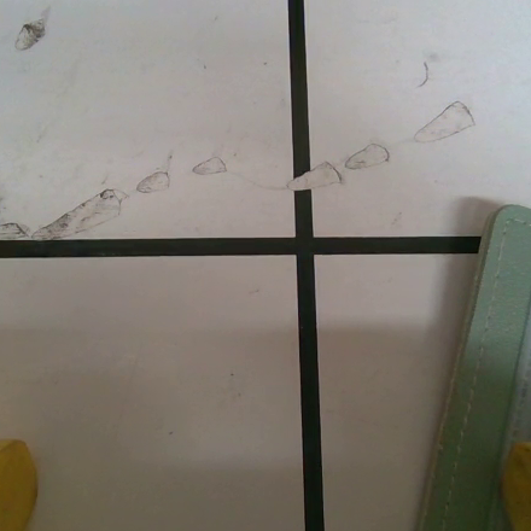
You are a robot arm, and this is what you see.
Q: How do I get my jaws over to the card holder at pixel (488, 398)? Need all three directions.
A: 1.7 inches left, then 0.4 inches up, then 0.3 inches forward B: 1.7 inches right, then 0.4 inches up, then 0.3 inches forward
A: B
